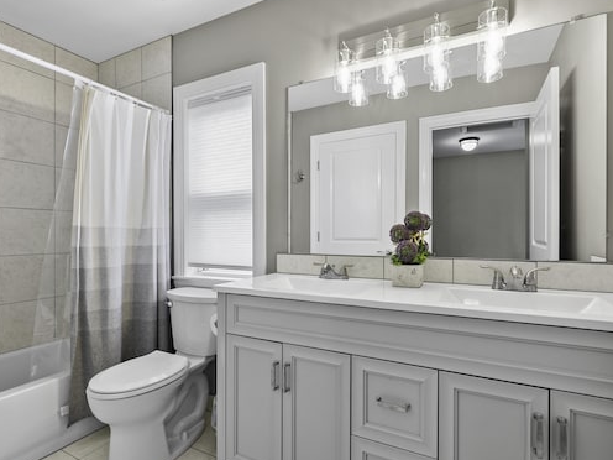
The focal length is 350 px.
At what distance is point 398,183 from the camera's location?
1.61 m

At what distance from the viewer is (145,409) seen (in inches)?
63.9

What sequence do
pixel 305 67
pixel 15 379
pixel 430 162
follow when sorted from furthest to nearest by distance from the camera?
pixel 15 379
pixel 305 67
pixel 430 162

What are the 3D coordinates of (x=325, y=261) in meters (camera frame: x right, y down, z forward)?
(0.11, 0.17, 1.84)

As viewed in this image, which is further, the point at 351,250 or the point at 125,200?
the point at 125,200

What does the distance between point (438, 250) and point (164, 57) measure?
227cm

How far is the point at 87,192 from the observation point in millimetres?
1913

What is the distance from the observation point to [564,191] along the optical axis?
1.30 metres

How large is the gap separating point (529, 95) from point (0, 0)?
2896 millimetres

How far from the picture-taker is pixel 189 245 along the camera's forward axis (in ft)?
8.06

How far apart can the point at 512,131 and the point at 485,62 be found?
0.32 metres

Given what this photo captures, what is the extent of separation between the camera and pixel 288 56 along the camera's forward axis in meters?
1.96

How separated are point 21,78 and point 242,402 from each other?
2.52m

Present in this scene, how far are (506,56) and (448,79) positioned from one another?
0.24 meters

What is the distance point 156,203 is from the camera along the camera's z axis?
227 cm

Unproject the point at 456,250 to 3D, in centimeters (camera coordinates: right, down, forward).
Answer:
(67, 9, 150)

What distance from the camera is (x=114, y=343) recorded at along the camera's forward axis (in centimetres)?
204

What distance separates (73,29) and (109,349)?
2.08 metres

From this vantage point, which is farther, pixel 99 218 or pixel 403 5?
pixel 99 218

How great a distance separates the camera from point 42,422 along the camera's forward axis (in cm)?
180

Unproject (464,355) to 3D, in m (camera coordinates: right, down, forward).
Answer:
(0.47, 0.37, 1.00)

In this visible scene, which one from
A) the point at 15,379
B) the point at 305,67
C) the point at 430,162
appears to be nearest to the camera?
the point at 430,162
